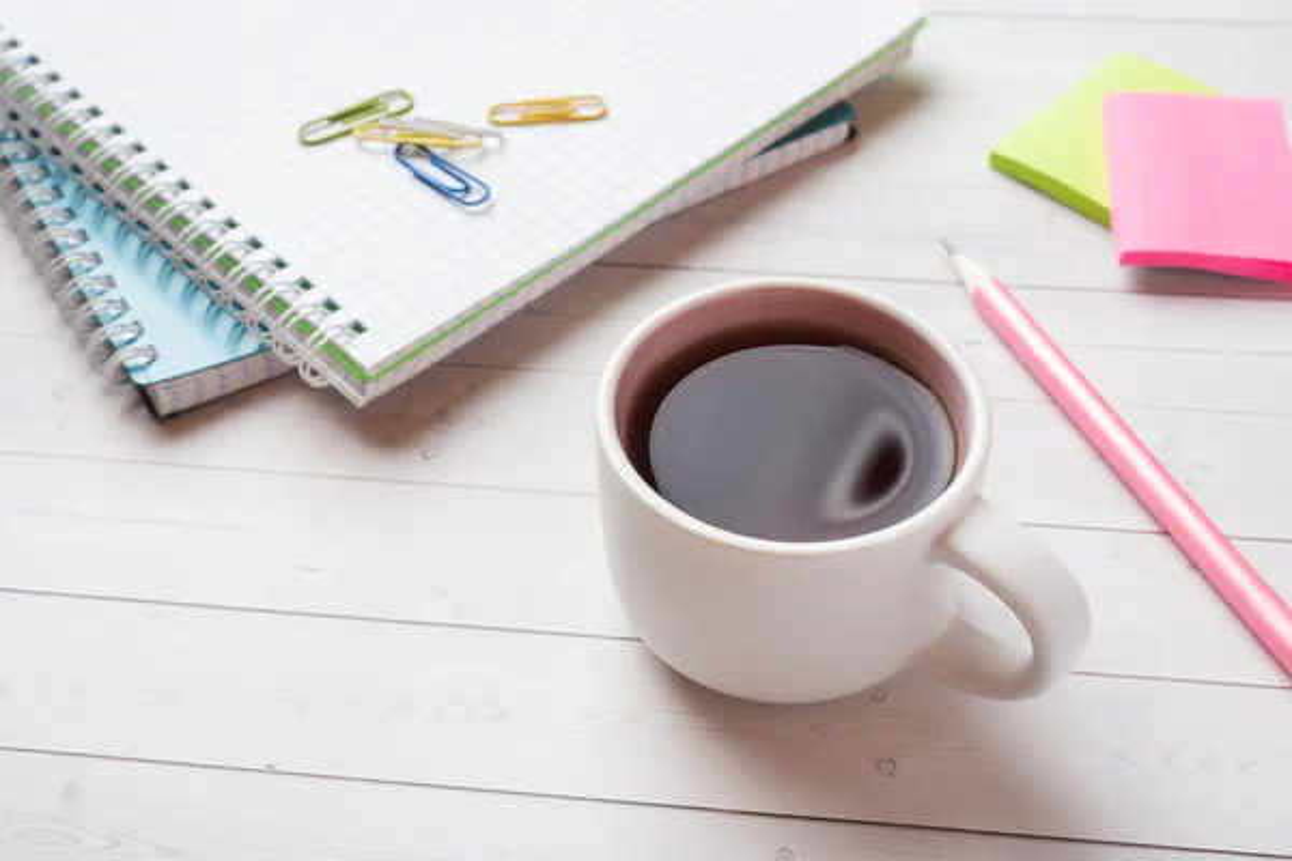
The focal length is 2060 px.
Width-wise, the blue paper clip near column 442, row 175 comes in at 0.3 inches.
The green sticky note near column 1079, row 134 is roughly 1.8 inches across.
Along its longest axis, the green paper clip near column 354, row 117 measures 1.2 inches.
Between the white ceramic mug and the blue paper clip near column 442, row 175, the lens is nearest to the white ceramic mug.
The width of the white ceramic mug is 3.3 inches.
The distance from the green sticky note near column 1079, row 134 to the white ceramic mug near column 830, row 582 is 8.1 inches.
